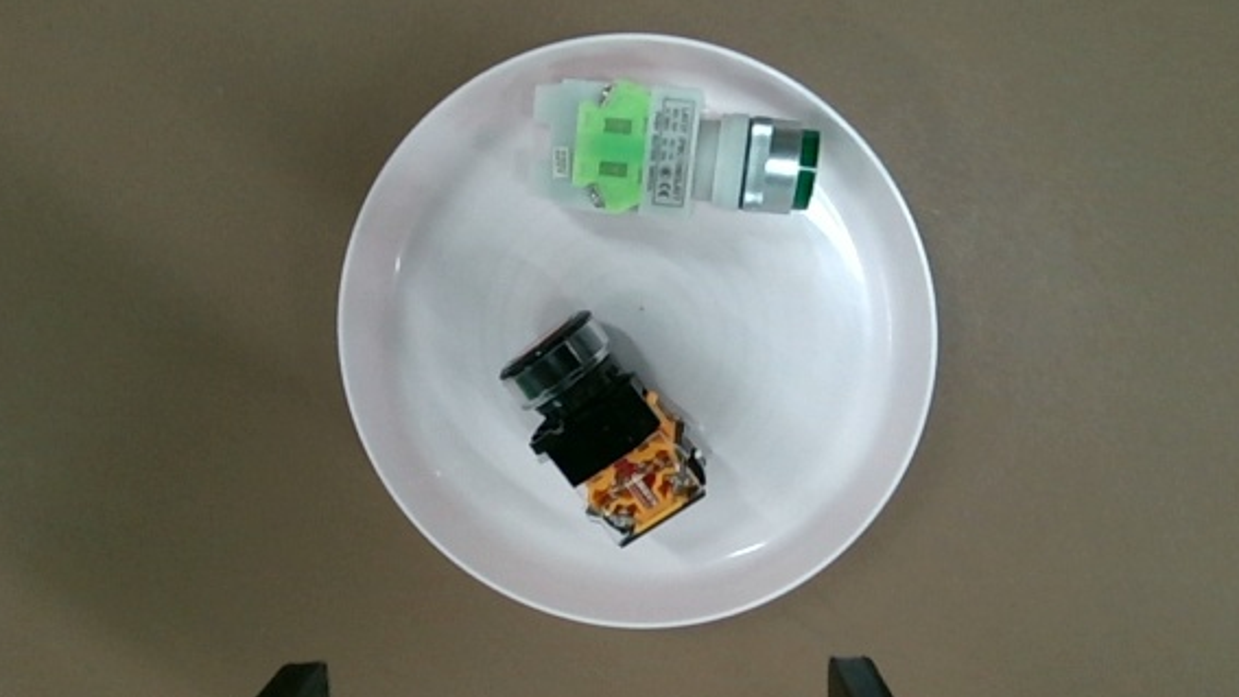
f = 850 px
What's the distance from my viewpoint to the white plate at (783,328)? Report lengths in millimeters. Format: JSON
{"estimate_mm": 268}
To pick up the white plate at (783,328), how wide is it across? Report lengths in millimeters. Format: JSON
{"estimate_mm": 184}
